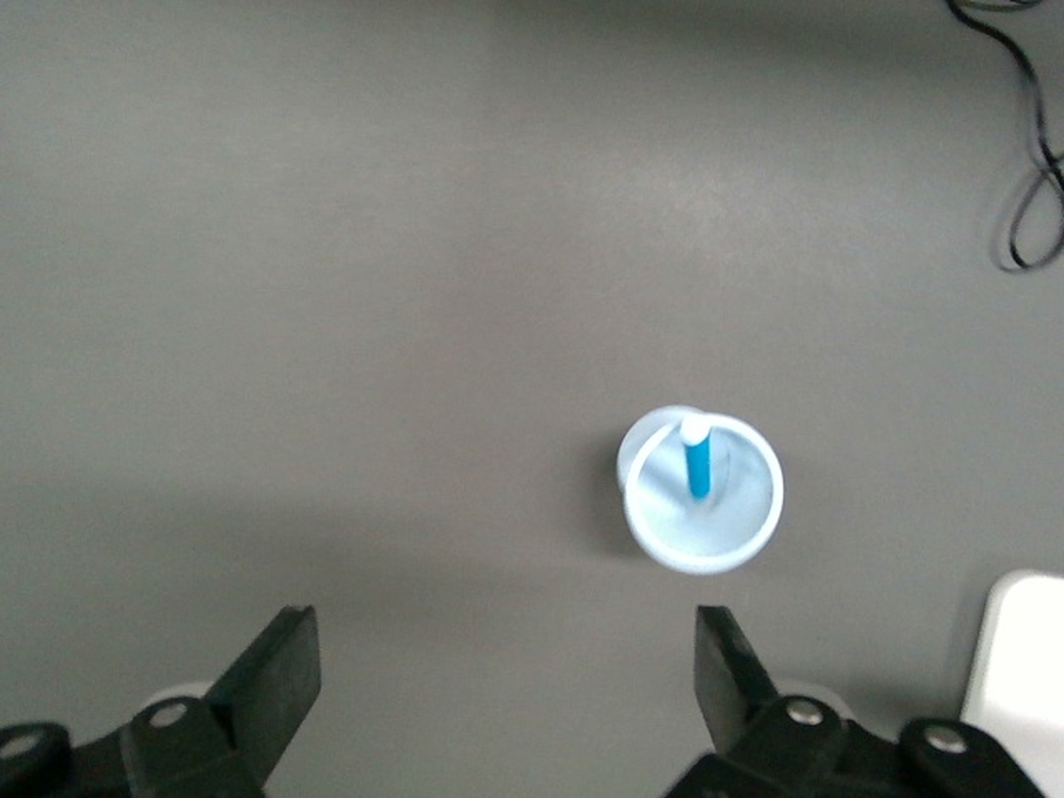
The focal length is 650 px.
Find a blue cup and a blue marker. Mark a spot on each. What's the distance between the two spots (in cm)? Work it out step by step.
Blue cup: pixel (732, 516), depth ≈ 40.5 cm
Blue marker: pixel (699, 463), depth ≈ 37.6 cm
Gap in the image plane ≈ 4.6 cm
Depth gap = 40.5 − 37.6 = 2.9 cm
Distance = √(gap in the image plane² + depth gap²) = √(4.6² + 2.9²) = 5.4 cm
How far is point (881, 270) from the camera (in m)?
0.45
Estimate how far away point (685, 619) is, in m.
0.47
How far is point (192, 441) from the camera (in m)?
0.46
